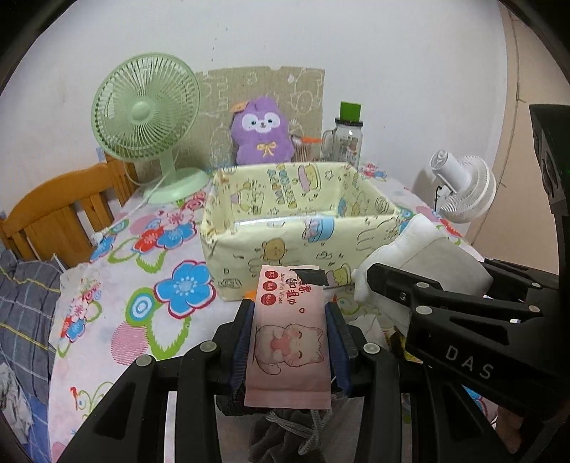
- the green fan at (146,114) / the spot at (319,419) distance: 0.448 m
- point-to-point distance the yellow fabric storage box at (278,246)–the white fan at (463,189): 0.779 m
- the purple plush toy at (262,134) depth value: 0.446 m
